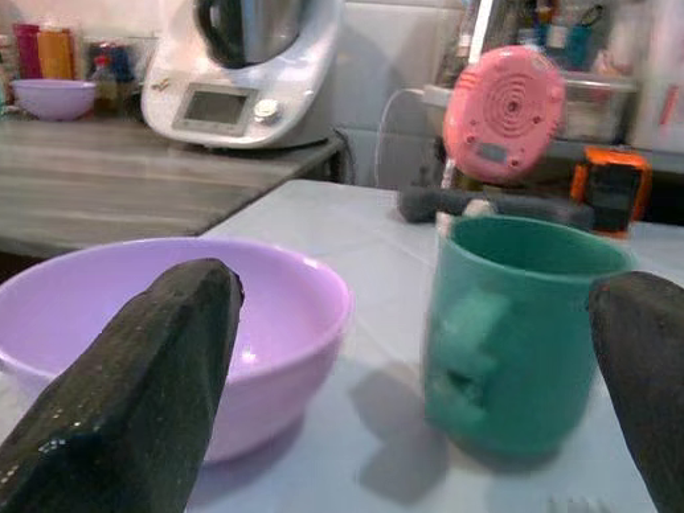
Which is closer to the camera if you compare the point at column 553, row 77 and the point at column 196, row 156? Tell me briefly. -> It's the point at column 553, row 77.
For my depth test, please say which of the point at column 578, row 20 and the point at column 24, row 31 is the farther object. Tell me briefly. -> The point at column 24, row 31 is farther.
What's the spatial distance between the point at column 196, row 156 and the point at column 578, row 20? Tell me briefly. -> Just about 61.8 cm.
